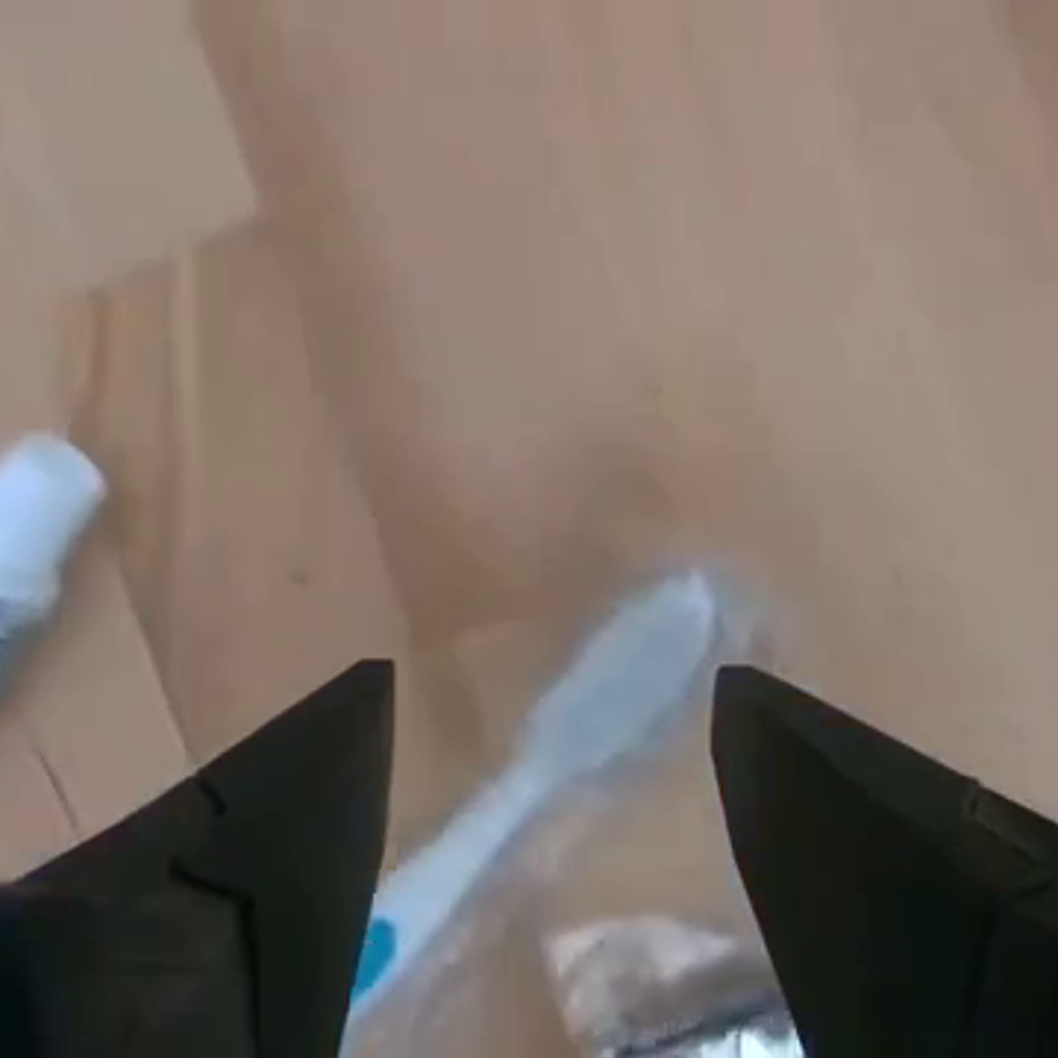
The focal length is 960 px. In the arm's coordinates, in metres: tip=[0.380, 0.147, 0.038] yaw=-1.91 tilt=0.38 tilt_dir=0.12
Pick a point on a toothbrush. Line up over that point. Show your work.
Toothbrush: pixel (624, 689)
Going straight down, the gripper lands at: (596, 651)
Error right in the picture ~ 0.004 m
Error up in the picture ~ -0.005 m
Picture right, in the arm's axes = (cos(yaw), sin(yaw)) = (cos(-1.91), sin(-1.91)) = (-0.333, -0.943)
Picture up, in the arm's axes = (-sin(yaw), cos(yaw)) = (0.943, -0.333)
Move = error right * picture right + error up * picture up = 0.004 * (-0.333, -0.943) + (-0.005) * (0.943, -0.333) = (-0.006, -0.002) m
New position = tip + move = (0.380, 0.147) + (-0.006, -0.002) = (0.374, 0.145) m
Distance to move = sqrt((-0.006)**2 + (-0.002)**2) = 0.006 m
Lined up already (within 0.02 m)? 0.006 < 0.02, so yes
